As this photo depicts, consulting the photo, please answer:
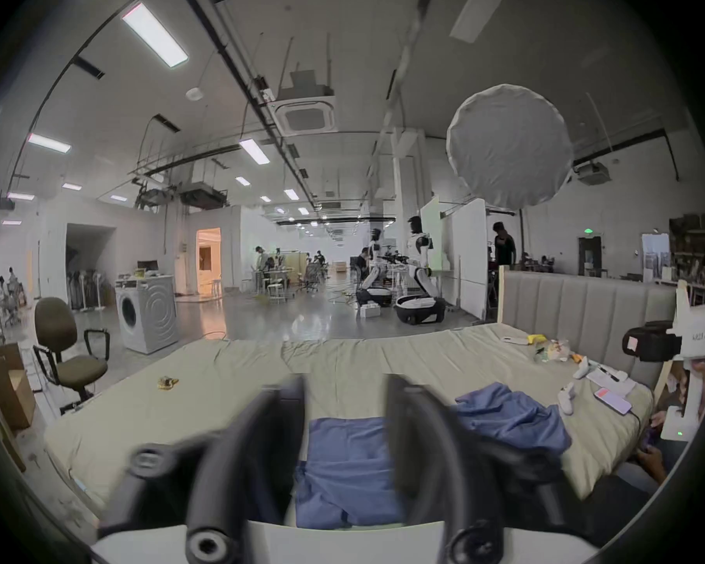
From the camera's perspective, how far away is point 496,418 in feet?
1.484

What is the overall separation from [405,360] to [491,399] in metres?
0.427

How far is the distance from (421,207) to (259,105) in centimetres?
492.4

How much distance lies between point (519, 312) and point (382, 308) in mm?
3185

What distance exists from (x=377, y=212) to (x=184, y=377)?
25.346ft

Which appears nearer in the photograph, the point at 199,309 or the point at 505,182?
the point at 505,182

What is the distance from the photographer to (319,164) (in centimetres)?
764.0

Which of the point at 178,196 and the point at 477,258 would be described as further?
the point at 178,196

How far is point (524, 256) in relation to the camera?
55.46 inches

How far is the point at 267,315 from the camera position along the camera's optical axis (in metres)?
4.017

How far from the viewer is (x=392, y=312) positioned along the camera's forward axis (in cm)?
383.6

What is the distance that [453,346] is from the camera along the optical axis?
100.0 centimetres

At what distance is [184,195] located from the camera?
527.4 cm

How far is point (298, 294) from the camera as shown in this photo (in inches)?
247.75

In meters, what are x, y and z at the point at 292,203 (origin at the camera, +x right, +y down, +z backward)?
(-2.230, -2.906, -7.712)

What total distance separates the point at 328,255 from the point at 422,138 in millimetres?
5025

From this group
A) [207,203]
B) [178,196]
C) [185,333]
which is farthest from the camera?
[207,203]

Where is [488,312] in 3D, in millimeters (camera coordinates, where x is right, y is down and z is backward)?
(1915, 425, -2731)

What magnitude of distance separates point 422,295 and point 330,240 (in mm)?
5028

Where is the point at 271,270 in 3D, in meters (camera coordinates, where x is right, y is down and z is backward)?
(-2.269, -0.312, -5.977)

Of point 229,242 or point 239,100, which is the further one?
point 229,242

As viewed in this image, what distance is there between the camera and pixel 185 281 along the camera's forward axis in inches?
242.83

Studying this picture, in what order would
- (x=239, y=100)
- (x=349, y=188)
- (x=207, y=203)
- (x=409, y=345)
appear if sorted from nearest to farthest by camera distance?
1. (x=409, y=345)
2. (x=239, y=100)
3. (x=207, y=203)
4. (x=349, y=188)
